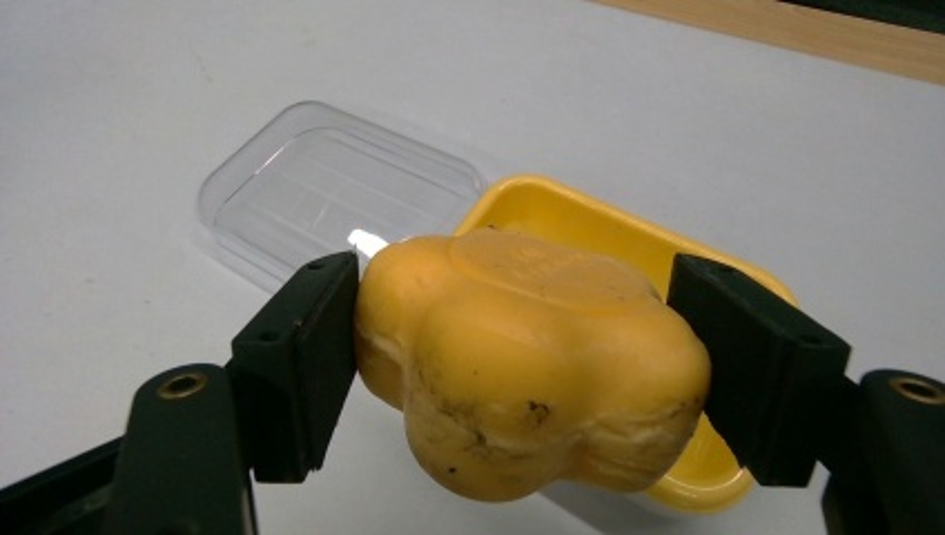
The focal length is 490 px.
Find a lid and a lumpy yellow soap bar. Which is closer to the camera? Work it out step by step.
Lid: pixel (333, 186), depth: about 26.2 cm
Lumpy yellow soap bar: pixel (533, 357), depth: about 6.8 cm
Depths: 6.8 < 26.2
Closer: lumpy yellow soap bar
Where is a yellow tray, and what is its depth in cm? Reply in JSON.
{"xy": [533, 206], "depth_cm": 21.4}
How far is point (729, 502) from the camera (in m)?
0.142
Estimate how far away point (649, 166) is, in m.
0.256
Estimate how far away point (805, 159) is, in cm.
25.3
